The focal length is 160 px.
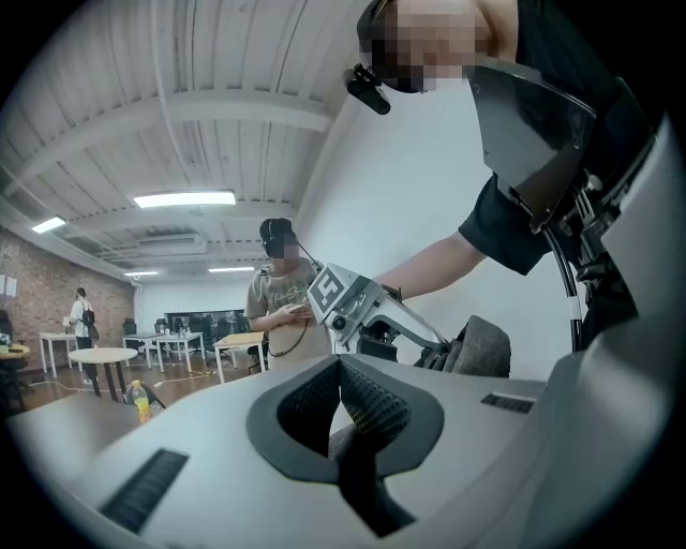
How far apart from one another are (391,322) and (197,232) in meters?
4.470

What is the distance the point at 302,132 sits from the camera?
1531 millimetres

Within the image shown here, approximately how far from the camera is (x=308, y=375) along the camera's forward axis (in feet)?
0.264

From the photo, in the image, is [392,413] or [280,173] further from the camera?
[280,173]

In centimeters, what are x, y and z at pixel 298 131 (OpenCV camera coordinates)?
(-48.2, -164.2, 150.5)

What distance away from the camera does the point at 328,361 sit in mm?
96

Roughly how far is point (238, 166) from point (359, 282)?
2591 millimetres

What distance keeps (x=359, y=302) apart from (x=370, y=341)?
50 millimetres

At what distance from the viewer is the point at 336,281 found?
22.3 cm

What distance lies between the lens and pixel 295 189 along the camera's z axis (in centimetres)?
255.2

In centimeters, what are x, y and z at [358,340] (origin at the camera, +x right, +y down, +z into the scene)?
(2.2, 8.1, 18.2)

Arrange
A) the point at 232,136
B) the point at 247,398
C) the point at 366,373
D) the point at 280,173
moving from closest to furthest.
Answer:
the point at 247,398, the point at 366,373, the point at 232,136, the point at 280,173

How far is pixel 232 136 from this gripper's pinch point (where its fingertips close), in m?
2.380

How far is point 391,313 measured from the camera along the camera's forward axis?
6.66 inches

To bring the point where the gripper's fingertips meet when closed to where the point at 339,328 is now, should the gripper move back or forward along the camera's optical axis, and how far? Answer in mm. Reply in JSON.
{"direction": "forward", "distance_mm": 92}

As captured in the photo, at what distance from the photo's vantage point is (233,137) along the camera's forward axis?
1346 mm

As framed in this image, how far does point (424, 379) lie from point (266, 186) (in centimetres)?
295.9

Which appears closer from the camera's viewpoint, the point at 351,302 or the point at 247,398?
the point at 247,398

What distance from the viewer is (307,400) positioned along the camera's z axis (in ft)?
0.234

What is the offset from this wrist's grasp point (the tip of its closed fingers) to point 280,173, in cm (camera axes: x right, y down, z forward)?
(-90.0, -153.5, 201.5)

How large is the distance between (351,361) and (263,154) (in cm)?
249.0

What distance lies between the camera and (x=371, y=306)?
192mm

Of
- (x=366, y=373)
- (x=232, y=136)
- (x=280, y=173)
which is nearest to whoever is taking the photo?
(x=366, y=373)

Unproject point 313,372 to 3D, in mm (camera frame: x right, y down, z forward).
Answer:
(-15, 58, 84)

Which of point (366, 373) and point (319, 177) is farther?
point (319, 177)

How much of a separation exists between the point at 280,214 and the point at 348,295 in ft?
10.097
